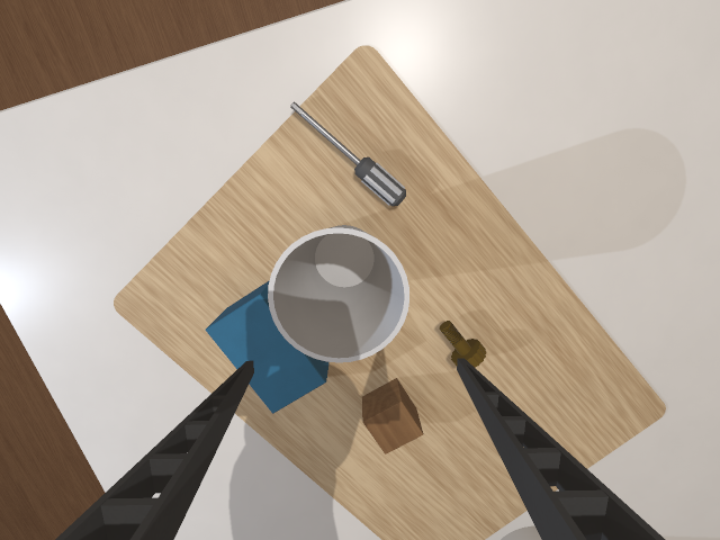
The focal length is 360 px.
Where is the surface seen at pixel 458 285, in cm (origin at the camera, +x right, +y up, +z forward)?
(8.5, -1.3, 31.4)

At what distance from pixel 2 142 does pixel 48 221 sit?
6.5cm

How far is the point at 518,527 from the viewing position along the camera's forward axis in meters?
0.380

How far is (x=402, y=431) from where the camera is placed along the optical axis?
1.001 ft

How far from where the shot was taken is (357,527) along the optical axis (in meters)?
0.377

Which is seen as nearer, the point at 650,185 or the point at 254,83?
the point at 254,83

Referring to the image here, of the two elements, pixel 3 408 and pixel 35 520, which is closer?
pixel 3 408

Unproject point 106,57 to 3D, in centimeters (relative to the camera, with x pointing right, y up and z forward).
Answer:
(-77.0, 64.3, 110.6)

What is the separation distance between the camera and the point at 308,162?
28.8 cm

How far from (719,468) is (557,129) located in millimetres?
379

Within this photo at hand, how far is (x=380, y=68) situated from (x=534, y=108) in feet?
0.402

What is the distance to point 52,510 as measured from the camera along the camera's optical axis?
4.950ft

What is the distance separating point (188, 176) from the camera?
291 mm

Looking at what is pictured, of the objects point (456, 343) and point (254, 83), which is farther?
point (456, 343)

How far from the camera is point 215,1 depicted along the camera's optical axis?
1.074 metres

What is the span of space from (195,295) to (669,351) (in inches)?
16.85

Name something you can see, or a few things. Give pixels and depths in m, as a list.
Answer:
- block (267, 351): 0.275 m
- bolt (464, 347): 0.306 m
- cup (339, 295): 0.292 m
- screwdriver (365, 168): 0.272 m

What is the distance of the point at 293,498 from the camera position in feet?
1.206
